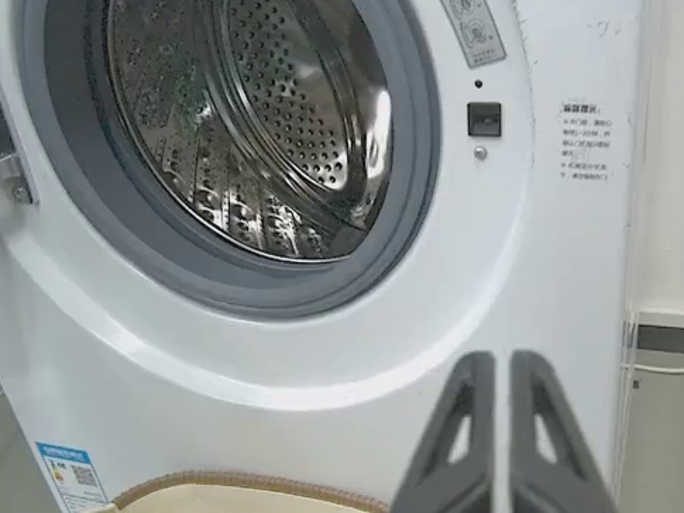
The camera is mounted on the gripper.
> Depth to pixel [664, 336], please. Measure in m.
0.986 m
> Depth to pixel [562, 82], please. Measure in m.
0.400 m
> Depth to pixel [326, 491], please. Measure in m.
0.627 m
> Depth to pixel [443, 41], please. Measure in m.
0.443 m
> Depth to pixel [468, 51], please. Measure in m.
0.437 m
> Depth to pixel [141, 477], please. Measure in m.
0.736 m
